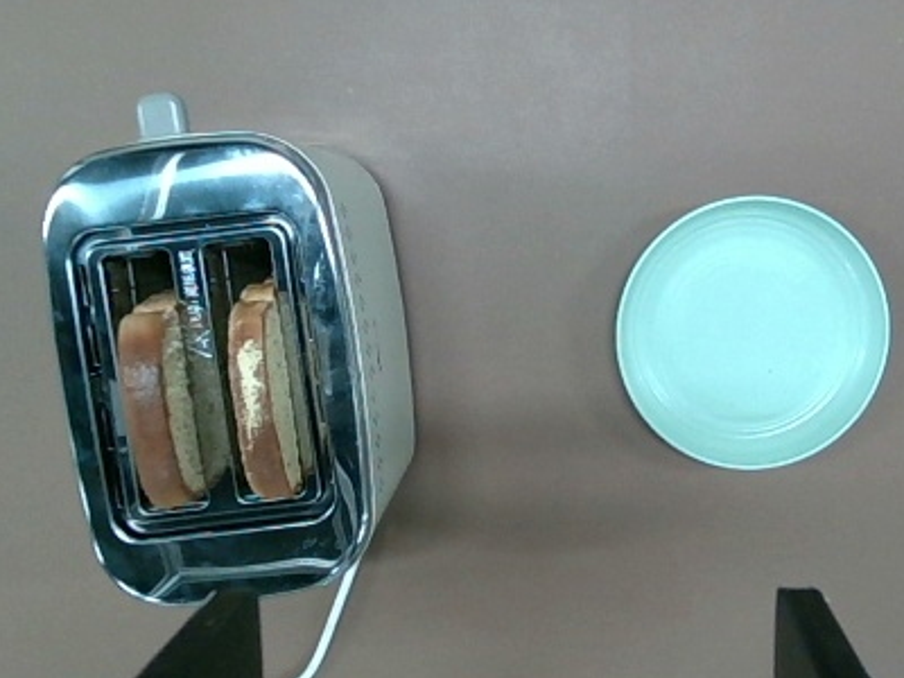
Holding the toaster still, which way must the gripper be shifted, left or right as the camera sees it, to end up at the toaster?
1) left
2) right
=> 1
If the toaster were pushed a little toward the right edge of the frame, would it get farther from the centre?
1) yes
2) no
=> 2
